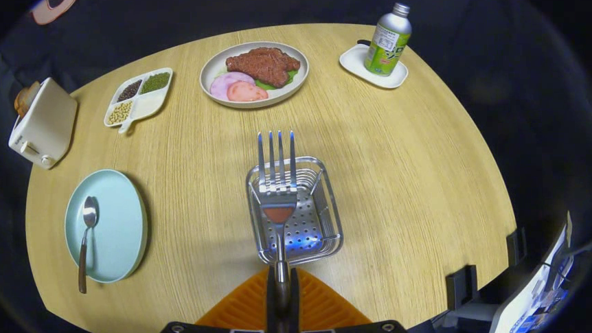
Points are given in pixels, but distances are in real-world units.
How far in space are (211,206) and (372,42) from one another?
1.364 feet

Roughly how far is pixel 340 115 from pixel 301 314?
1.087 ft

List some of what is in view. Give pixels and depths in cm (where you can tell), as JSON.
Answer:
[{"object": "spoon", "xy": [85, 236]}, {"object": "pale blue plate", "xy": [117, 233], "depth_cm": 26.1}, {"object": "metal fork", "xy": [277, 180]}, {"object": "bottle", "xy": [387, 40], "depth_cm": 29.9}, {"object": "round wooden table", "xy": [402, 171], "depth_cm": 32.0}, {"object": "white toaster", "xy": [43, 123]}]

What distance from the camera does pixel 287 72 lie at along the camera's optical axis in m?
0.378

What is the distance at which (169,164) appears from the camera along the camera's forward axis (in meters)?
0.322

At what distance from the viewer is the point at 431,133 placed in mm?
347

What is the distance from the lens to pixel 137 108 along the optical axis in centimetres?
36.3

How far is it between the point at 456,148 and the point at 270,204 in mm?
374

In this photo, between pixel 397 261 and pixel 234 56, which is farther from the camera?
pixel 234 56

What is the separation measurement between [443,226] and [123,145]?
586 mm

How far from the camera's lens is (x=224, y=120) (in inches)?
13.96

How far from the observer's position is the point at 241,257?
0.264 metres

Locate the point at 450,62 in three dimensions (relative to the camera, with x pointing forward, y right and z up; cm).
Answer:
(61.9, 59.8, 47.0)

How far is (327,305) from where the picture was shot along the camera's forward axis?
0.089m

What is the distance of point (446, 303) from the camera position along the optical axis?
0.230 m

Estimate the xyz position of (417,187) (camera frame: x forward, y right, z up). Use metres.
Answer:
(0.310, 0.187, -0.035)

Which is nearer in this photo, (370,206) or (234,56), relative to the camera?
(370,206)

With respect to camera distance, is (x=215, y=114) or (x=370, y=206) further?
(x=215, y=114)
